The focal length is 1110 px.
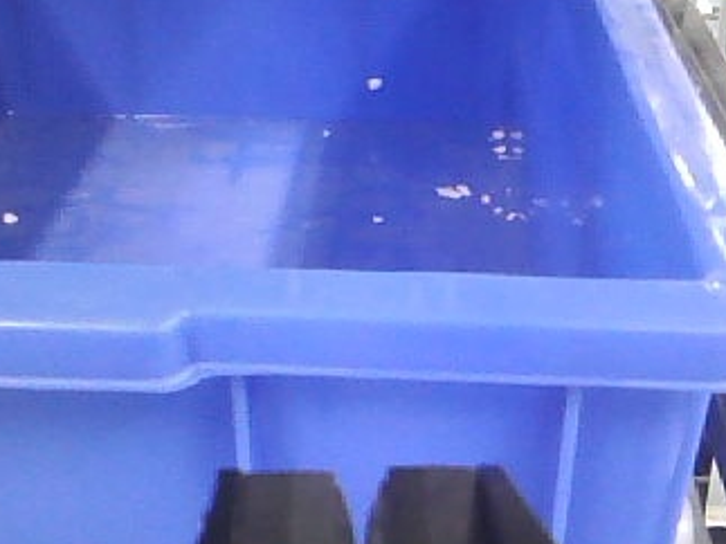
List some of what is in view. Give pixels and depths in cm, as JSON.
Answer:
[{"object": "blue bin", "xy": [201, 324], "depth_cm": 20.8}]

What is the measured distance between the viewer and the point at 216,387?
22.8cm

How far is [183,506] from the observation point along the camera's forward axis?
0.249 meters

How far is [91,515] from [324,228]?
0.327 m

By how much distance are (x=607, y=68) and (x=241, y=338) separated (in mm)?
178

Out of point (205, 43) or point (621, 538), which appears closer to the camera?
point (621, 538)

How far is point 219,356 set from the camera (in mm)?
211

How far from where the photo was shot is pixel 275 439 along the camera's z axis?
0.236m

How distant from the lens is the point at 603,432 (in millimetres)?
233

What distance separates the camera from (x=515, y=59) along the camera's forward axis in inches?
25.17

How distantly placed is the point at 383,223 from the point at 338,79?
0.134 metres

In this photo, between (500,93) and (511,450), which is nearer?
(511,450)

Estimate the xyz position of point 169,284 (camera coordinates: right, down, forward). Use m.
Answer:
(-0.037, 0.002, 0.214)

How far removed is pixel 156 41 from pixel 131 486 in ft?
1.507

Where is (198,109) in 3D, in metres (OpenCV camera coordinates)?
(-0.100, -0.100, 0.680)

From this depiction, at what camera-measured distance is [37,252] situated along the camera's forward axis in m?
0.549

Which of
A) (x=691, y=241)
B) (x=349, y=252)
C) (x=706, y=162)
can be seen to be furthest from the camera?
(x=349, y=252)

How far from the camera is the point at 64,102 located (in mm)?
682
